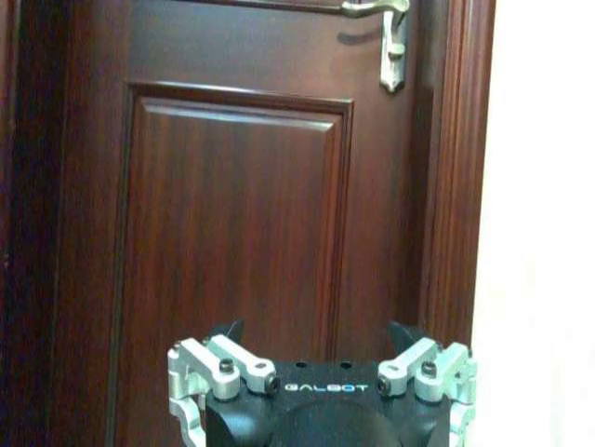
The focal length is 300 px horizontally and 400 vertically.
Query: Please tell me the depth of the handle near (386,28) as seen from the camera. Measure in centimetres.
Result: Approximately 55.9 centimetres.
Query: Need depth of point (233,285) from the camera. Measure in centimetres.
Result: Its depth is about 58.1 centimetres.
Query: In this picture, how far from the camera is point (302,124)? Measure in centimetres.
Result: Maybe 57.4 centimetres.
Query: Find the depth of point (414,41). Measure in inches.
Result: Depth: 22.0 inches.
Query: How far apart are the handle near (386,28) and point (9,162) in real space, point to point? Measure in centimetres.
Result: They're about 66.4 centimetres apart.
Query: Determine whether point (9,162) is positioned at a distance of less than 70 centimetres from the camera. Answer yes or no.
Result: yes
